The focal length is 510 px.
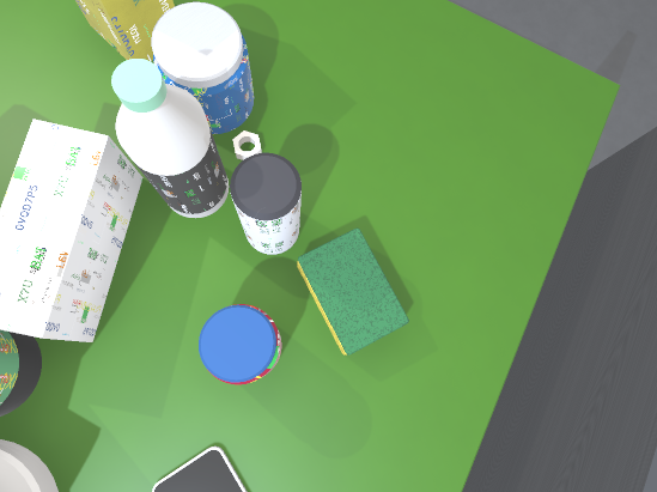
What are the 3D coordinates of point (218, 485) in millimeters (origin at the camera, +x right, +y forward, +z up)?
(-96, 447, -210)

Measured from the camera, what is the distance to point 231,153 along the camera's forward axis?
523 millimetres

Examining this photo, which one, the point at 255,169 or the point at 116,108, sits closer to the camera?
the point at 255,169

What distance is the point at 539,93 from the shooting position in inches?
22.17

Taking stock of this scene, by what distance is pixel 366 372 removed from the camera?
1.590ft

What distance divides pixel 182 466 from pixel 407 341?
0.764 feet

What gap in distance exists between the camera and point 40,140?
41.0 centimetres

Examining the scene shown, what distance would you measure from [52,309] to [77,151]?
0.410 feet

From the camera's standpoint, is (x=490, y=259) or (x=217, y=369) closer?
(x=217, y=369)

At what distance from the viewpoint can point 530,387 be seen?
61.1cm

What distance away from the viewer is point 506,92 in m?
0.561

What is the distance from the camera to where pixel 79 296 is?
42.5 cm

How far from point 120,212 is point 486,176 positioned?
0.366 metres

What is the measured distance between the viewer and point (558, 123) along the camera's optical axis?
55.7cm

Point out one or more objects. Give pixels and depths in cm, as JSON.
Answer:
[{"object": "box", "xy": [55, 236], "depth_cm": 39.4}, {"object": "nut", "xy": [243, 139], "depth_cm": 51.8}, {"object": "jar", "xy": [239, 344], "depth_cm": 38.3}]

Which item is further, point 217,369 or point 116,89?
point 217,369

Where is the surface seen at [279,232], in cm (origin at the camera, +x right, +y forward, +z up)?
(-4.0, 42.0, 1.1)

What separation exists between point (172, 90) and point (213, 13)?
12.7 centimetres
